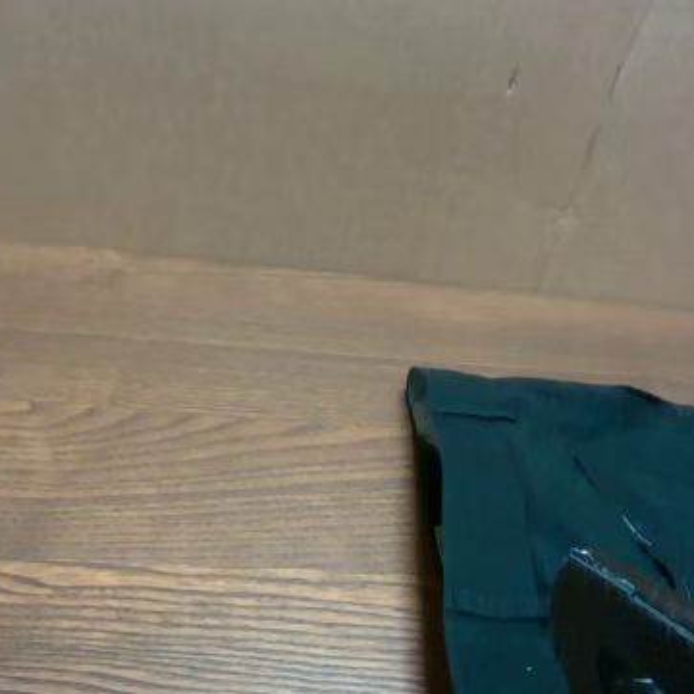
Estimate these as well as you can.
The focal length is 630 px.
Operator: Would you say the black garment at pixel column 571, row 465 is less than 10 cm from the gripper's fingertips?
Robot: no
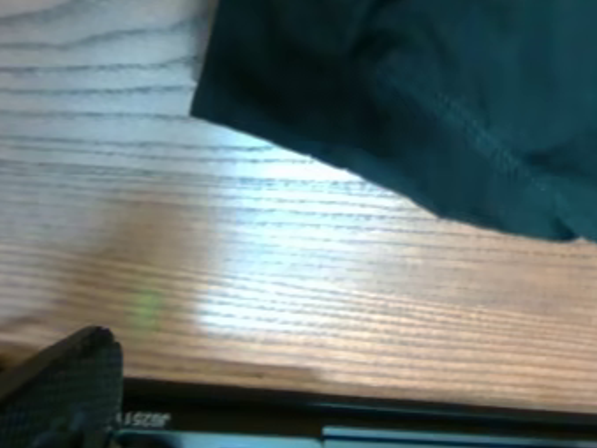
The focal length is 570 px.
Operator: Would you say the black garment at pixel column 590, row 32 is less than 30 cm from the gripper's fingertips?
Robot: yes
